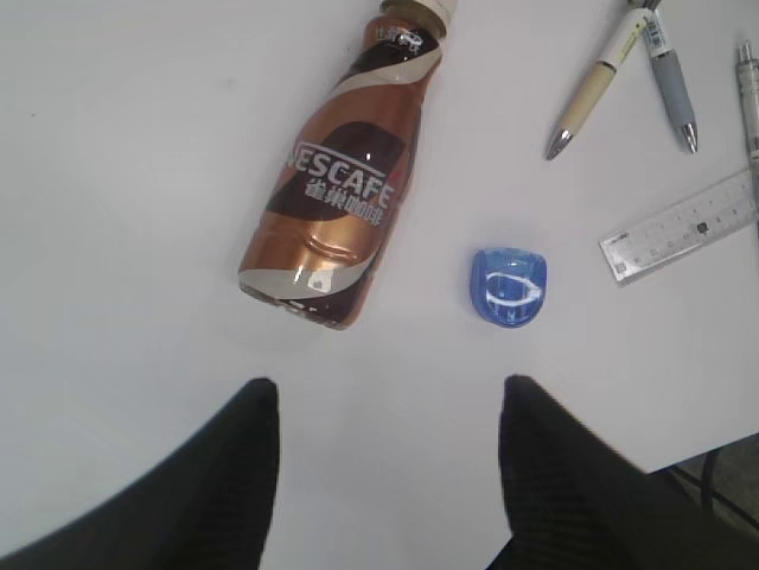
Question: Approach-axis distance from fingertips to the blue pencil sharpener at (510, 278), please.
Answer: Roughly 171 millimeters ahead of the tips.

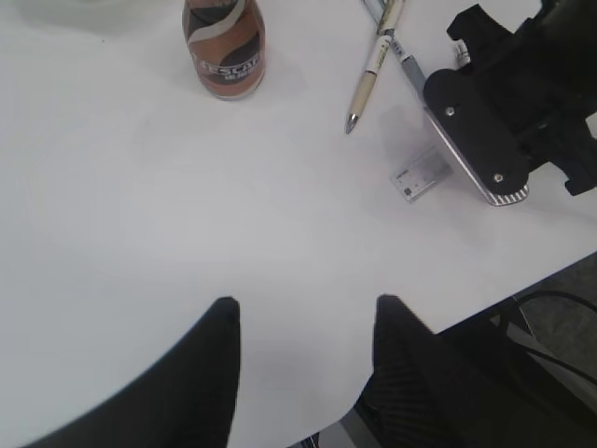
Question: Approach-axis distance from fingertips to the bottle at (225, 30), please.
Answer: Roughly 216 millimeters ahead of the tips.

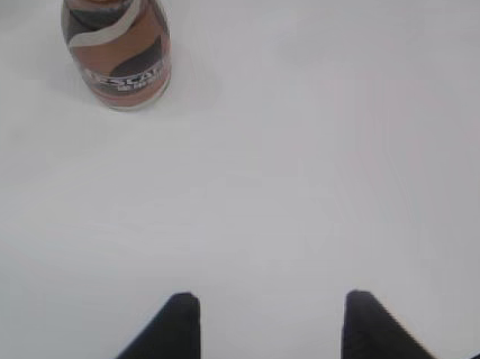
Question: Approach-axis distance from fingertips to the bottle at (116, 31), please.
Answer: Roughly 185 millimeters ahead of the tips.

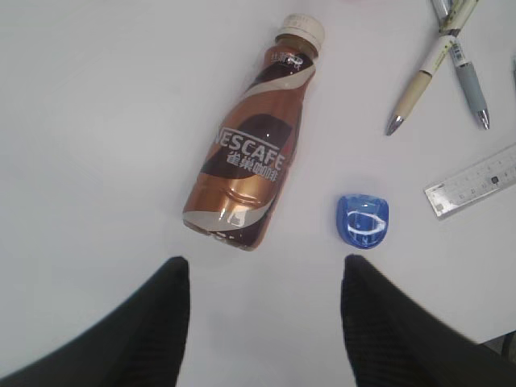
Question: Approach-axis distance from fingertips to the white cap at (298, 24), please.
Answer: Roughly 191 millimeters ahead of the tips.

